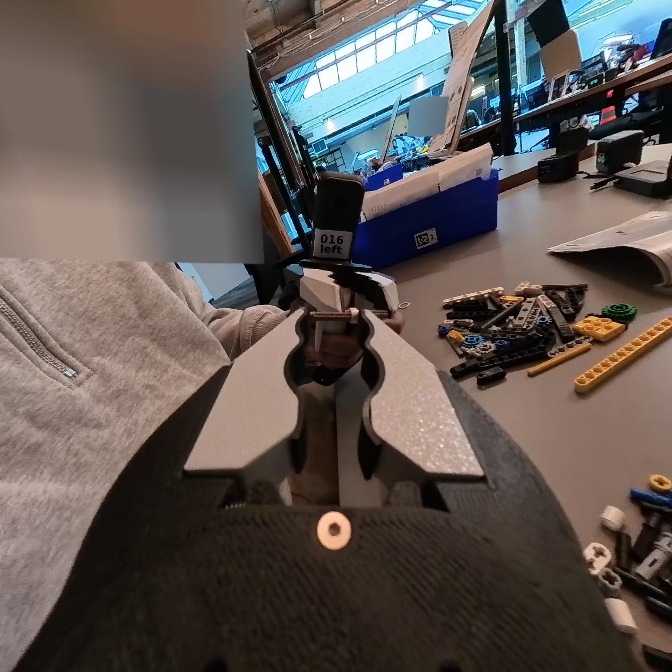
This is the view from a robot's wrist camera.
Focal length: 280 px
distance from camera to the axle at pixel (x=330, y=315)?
It's roughly 15.3 centimetres from the lens.
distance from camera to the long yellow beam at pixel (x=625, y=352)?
It's roughly 20.5 centimetres from the lens.
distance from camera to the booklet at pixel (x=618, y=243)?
It's roughly 29.5 centimetres from the lens.
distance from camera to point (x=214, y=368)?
It's roughly 27.9 centimetres from the lens.
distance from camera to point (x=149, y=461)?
It's roughly 6.5 centimetres from the lens.
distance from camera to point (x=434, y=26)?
It's roughly 488.9 centimetres from the lens.
